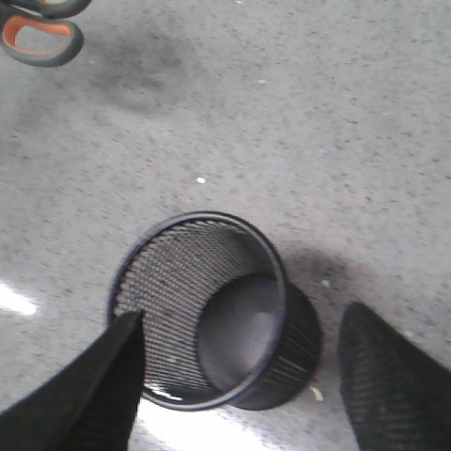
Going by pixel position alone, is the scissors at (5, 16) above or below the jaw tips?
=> Above.
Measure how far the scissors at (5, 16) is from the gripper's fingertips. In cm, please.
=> About 32.9 centimetres.
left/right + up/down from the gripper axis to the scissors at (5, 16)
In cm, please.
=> 16.9 centimetres left; 8.8 centimetres up.
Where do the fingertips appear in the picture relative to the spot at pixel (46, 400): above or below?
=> Above.
